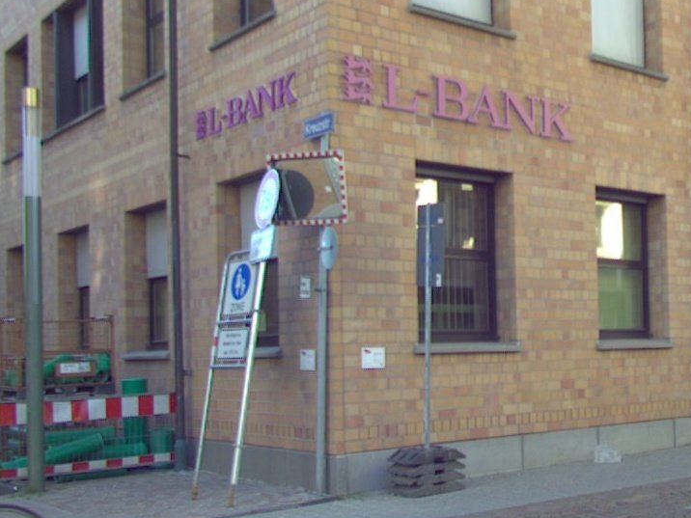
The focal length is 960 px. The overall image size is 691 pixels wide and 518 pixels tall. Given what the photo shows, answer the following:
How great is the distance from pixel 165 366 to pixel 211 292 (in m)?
1.62

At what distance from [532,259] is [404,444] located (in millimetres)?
2862

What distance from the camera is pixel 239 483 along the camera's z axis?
451 inches

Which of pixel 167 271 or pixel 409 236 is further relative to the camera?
pixel 167 271

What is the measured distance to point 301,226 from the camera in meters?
10.0

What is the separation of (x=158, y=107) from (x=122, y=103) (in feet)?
4.23

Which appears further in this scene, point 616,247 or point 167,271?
point 167,271

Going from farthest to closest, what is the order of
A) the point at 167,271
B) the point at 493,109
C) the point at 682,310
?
the point at 167,271, the point at 682,310, the point at 493,109

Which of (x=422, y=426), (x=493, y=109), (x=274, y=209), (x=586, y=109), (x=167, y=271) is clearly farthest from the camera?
(x=167, y=271)

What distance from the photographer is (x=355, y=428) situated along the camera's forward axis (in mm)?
10059

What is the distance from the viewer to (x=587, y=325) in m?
12.1

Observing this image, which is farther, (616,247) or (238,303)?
(616,247)

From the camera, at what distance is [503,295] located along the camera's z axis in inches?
461

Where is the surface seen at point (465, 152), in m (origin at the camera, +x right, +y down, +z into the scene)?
(1.40, -1.20, 11.23)

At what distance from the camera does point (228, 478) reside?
1182 centimetres

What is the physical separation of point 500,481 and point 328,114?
14.6 ft

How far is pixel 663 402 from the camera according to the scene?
12.9 meters

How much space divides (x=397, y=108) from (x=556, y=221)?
269 cm

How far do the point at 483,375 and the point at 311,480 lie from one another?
2.35 metres

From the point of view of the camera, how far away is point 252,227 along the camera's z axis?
1222 centimetres

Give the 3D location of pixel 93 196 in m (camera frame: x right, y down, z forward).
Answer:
(-3.87, -0.92, 15.91)

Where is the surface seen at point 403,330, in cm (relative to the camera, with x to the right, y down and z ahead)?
(64, 76, 1052)

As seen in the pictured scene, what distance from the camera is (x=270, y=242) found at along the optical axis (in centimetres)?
971
